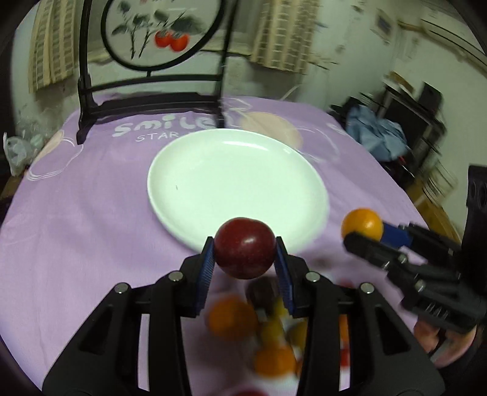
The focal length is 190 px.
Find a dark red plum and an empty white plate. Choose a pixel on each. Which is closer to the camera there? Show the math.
Dark red plum: pixel (245, 247), depth ≈ 9.3 cm
Empty white plate: pixel (213, 171), depth ≈ 29.0 cm
Compare the depths: 9.3 < 29.0
Closer: dark red plum
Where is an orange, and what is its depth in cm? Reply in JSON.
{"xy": [362, 224], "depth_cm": 11.8}
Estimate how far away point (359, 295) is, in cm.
6.0
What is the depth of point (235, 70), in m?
0.891
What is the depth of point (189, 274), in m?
0.082
